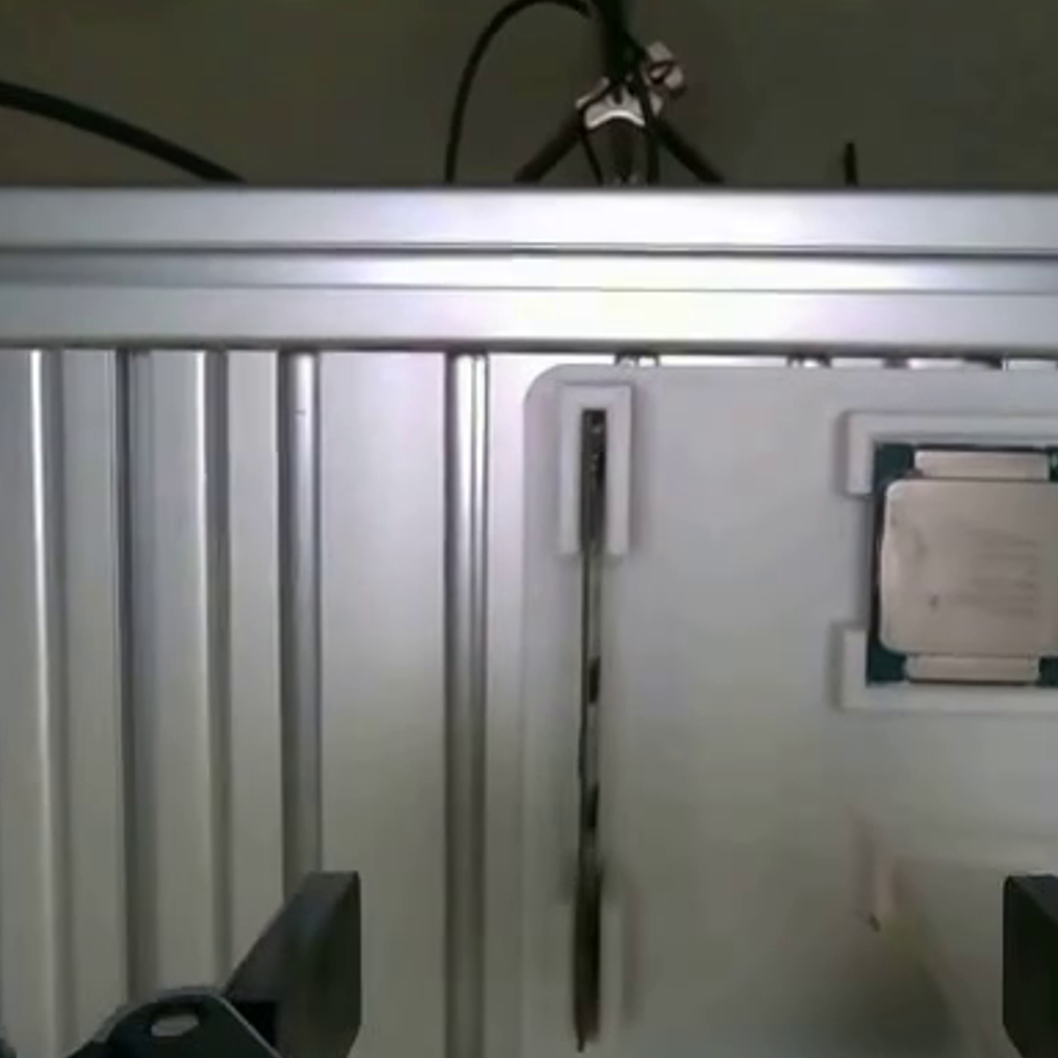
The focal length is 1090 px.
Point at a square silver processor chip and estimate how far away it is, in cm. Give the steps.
Location: (976, 555)
Opposite edges: (979, 480), (979, 657)
Span in the image = 657 - 480 = 177 px
Real span ≈ 3.8 cm
Distance = focal length · real span / span in the image = 1090 · 3.8 / 177 = 23.4 cm
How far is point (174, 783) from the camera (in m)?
0.26
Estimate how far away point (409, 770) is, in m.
0.26
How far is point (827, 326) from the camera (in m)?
0.25
